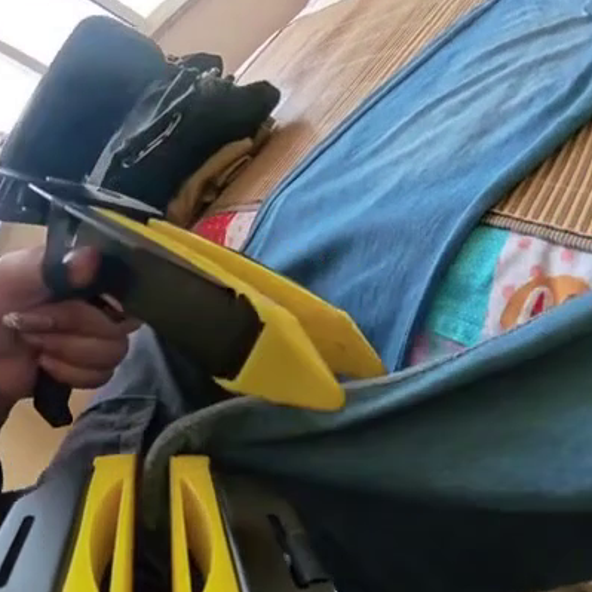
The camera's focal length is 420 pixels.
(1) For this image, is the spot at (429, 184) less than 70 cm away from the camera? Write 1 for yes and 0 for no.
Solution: 1
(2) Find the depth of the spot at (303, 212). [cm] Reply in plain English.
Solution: The spot at (303, 212) appears at a camera distance of 42.8 cm.
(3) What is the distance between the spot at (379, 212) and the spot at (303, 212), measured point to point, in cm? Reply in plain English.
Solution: The distance of the spot at (379, 212) from the spot at (303, 212) is about 9.9 cm.
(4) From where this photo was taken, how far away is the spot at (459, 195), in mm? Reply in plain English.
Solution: The spot at (459, 195) lies at roughly 304 mm from the camera.
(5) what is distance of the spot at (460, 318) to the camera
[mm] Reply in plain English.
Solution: From the lens, the spot at (460, 318) is about 269 mm away.
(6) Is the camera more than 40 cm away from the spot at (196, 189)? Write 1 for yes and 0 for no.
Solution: 1
